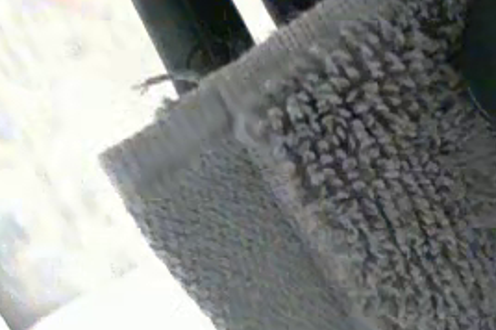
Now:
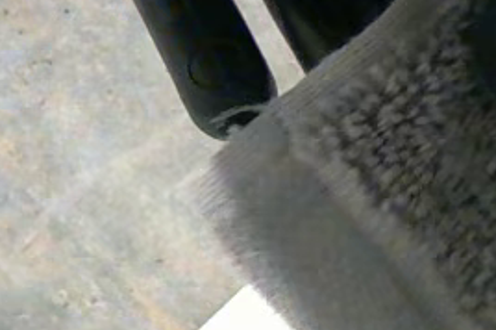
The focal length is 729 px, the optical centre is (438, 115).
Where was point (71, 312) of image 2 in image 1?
[29, 237]
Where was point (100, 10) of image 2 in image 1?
[132, 24]
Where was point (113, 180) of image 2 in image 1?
[97, 150]
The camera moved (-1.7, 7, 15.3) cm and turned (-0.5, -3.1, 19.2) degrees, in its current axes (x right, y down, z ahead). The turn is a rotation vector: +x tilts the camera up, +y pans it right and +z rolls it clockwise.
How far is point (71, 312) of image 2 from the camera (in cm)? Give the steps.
Same point in image 1: (29, 237)
Lens distortion: small
Without the rotation = (29, 237) rotated by (0.5, 3.1, -19.2) degrees = (139, 345)
Parallax in x = 139 - 71 = 68 px
Pixels from centre = 139 - 438 = -299 px
Depth = (focal length * move right - pixels from centre * move ahead) / parallax = (729 * (-1.7) - (-299) * 15.3) / 68 = (-1239.3 - (-4574.7)) / 68 = 3335.4 / 68 = 49.1 cm
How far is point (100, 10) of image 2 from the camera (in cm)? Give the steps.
Same point in image 1: (132, 24)
Lens distortion: small
Without the rotation = (132, 24) rotated by (0.5, 3.1, -19.2) degrees = (163, 117)
Parallax in y = 117 - 10 = 107 px
Pixels from centre = 117 - 115 = 2 px
Depth = (focal length * move down - pixels from centre * move ahead) / parallax = (729 * 7 - 2 * 15.3) / 107 = (5103 - 30.6) / 107 = 5072.4 / 107 = 47.4 cm
